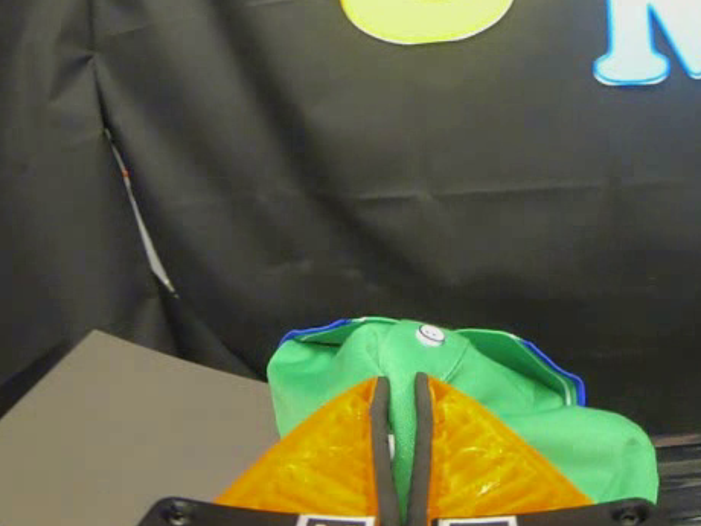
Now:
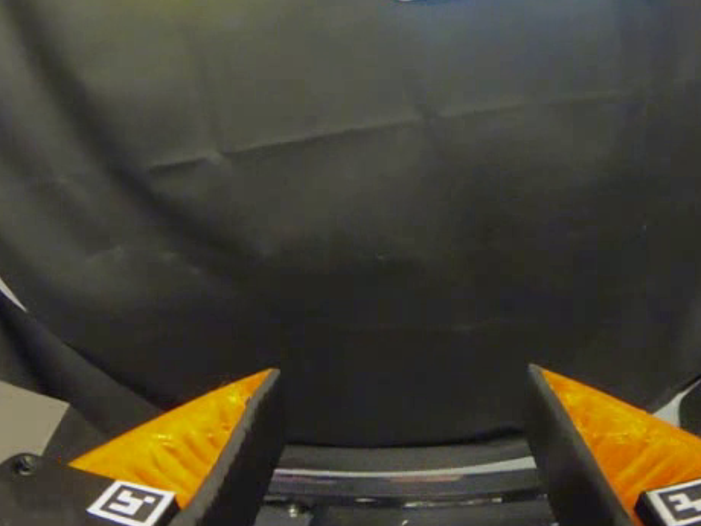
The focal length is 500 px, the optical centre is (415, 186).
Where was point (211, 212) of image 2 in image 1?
[408, 242]
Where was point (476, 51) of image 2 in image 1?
[661, 133]
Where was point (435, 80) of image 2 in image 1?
[625, 153]
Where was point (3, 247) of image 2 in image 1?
[183, 252]
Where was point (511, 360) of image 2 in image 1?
[631, 389]
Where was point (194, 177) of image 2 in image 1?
[399, 211]
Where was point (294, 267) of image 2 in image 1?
[472, 295]
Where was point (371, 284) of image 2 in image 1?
[535, 315]
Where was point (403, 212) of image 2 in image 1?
[577, 258]
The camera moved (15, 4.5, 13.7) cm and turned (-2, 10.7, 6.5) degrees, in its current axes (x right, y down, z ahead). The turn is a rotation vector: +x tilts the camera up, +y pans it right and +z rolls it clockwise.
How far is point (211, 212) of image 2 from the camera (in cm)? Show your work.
Same point in image 1: (408, 242)
Lens distortion: too large to triangulate
Depth by eye ≈ 71.9 cm
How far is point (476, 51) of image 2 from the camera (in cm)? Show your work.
Same point in image 1: (661, 133)
Lens distortion: too large to triangulate
Depth by eye ≈ 61.6 cm
